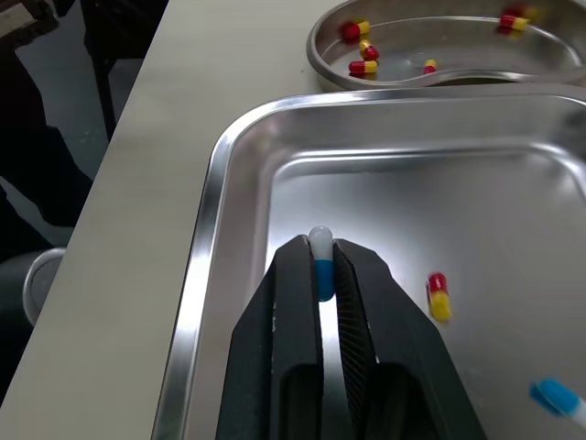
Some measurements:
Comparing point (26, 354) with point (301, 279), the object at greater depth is point (26, 354).
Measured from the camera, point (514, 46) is 250 millimeters away.
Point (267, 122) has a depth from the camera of 196 millimeters.
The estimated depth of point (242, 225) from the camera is 174 millimeters.
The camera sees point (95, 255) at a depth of 187 millimeters.
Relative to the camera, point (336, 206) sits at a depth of 191 millimeters.
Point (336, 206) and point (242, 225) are 52 millimeters apart.
